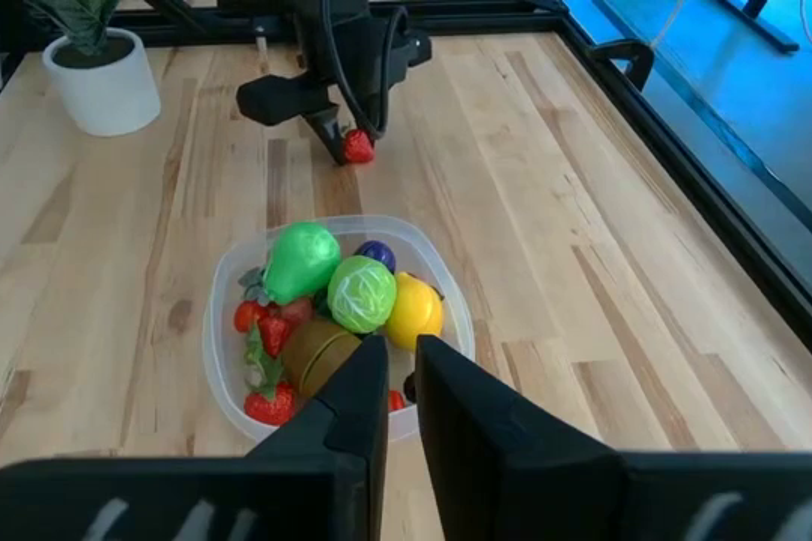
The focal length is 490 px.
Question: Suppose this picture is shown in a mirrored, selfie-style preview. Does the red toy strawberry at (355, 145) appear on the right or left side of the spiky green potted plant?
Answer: left

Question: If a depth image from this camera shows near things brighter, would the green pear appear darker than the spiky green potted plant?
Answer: no

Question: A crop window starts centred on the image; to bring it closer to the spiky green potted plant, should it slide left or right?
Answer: left

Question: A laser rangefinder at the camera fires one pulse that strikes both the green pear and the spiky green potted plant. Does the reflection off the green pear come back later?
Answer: no

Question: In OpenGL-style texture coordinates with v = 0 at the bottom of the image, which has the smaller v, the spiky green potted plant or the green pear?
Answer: the green pear

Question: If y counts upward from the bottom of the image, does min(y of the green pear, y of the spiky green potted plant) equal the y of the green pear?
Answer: yes

